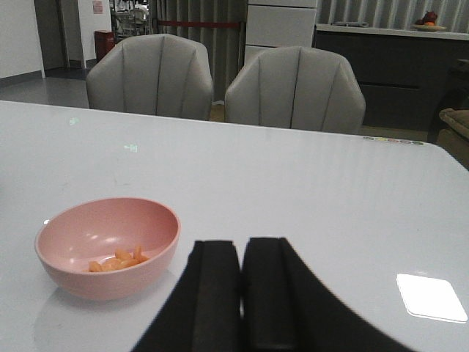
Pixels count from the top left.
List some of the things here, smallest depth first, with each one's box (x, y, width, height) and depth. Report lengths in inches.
white square patch: [396, 274, 72, 49]; 14.9 in
pink bowl: [35, 197, 145, 103]; 15.4 in
gray upholstered chair: [225, 47, 140, 86]; 49.5 in
gray upholstered chair: [86, 34, 127, 86]; 54.3 in

